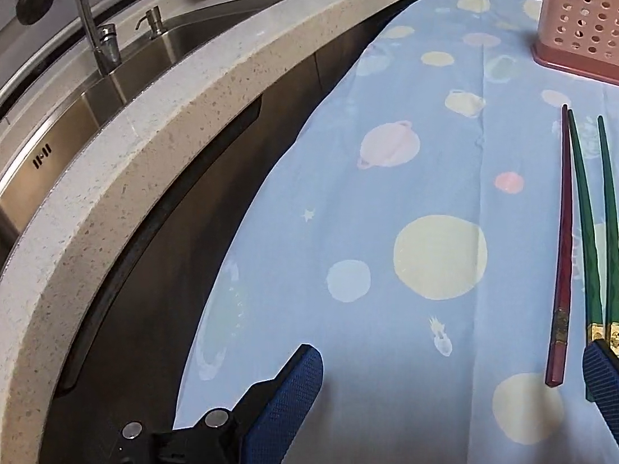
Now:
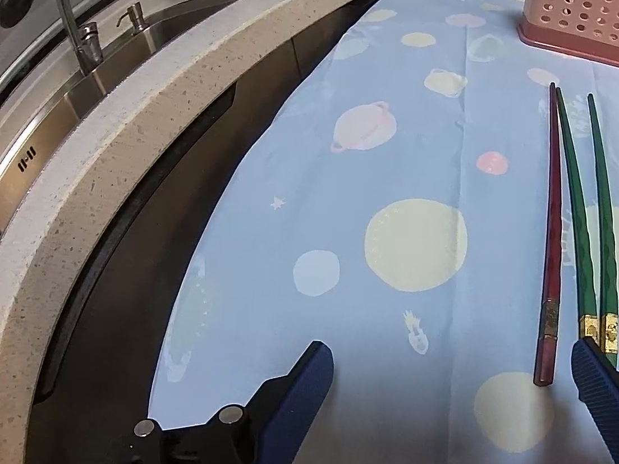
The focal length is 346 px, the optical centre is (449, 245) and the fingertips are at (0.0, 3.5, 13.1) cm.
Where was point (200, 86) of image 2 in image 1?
[228, 97]
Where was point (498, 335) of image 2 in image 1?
[514, 340]
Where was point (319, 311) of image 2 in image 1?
[351, 315]
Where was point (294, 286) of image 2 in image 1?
[328, 293]
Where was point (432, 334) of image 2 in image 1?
[455, 338]
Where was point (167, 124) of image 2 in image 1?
[197, 133]
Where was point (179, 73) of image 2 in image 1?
[209, 84]
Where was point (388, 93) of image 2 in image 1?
[410, 112]
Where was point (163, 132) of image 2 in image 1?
[193, 141]
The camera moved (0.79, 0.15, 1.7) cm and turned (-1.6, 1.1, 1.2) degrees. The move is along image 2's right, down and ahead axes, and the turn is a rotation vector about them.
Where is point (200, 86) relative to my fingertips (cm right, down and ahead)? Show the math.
Same point in image 1: (228, 97)
Lens distortion: too large to triangulate
Depth by eye: about 18.9 cm
Right of the camera: about -18.8 cm
Down from the camera: about -12.0 cm
From the fingertips = (right, down, depth) - fingertips = (-18.8, -12.0, 18.9) - (0.0, 3.5, 13.1) = (-18.8, -15.5, 5.8) cm
Between the fingers? no
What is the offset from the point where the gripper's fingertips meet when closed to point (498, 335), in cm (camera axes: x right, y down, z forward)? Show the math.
Same point in image 1: (514, 340)
Lens distortion: small
Without the rotation = (514, 340) rotated by (1.6, -1.1, -1.2) degrees = (509, 328)
Parallax in x = 509 - 498 = 11 px
Pixels from centre = 509 - 449 = 60 px
Depth = (focal length * move right - pixels from centre * move ahead) / parallax = (346 * 0.79 - 60 * 1.7) / 11 = (273.34 - 102) / 11 = 171.34 / 11 = 15.6 cm
Right of the camera: about 2.3 cm
Down from the camera: about 4.2 cm
From the fingertips = (right, down, depth) - fingertips = (2.3, 4.2, 15.6) - (0.0, 3.5, 13.1) = (2.3, 0.7, 2.5) cm
Between the fingers? no
